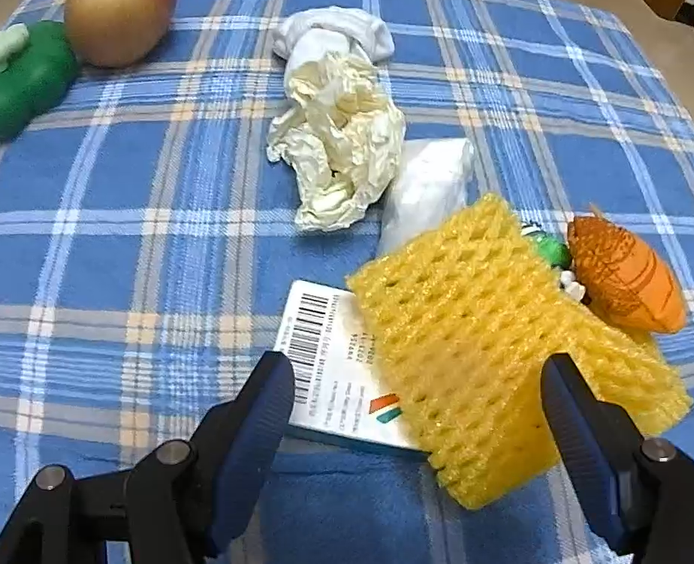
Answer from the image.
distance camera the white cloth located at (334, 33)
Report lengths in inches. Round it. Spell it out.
eight inches
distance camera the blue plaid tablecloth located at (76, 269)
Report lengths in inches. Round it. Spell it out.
seven inches
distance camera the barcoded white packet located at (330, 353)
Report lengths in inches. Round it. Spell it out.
six inches
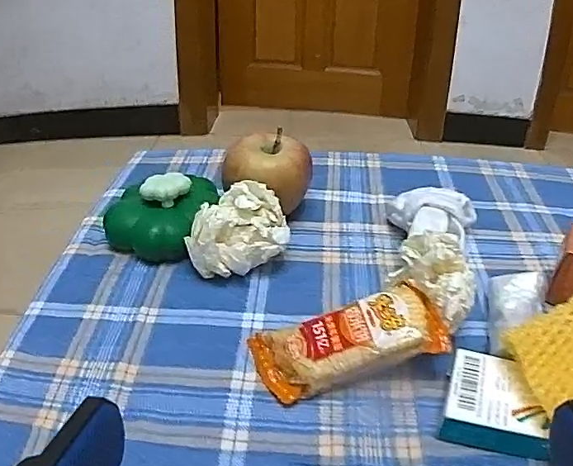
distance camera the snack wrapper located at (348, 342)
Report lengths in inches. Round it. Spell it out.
ten inches
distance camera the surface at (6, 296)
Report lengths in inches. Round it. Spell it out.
forty-six inches
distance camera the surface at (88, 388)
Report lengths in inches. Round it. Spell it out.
ten inches
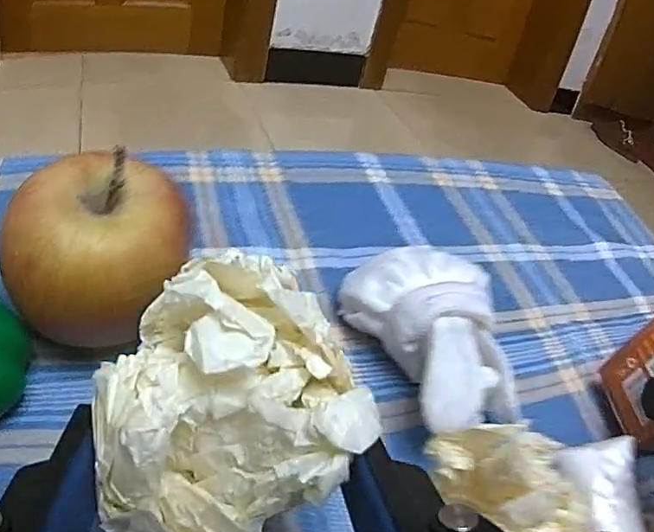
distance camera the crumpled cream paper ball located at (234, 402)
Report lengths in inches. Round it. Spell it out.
four inches
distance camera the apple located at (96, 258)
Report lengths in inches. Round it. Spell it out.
six inches
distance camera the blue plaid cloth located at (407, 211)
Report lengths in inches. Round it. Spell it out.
twelve inches
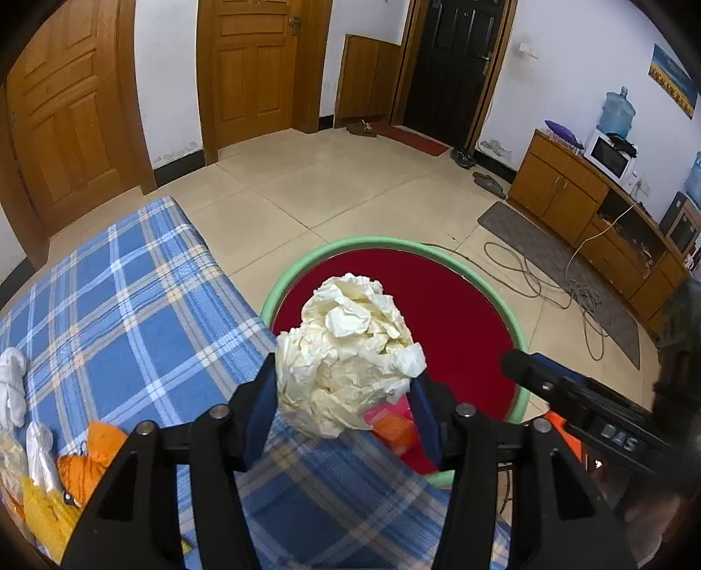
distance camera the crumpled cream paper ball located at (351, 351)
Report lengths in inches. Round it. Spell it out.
four inches
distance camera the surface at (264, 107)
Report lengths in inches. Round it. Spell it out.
sixty-five inches
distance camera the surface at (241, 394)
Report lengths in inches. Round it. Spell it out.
three inches
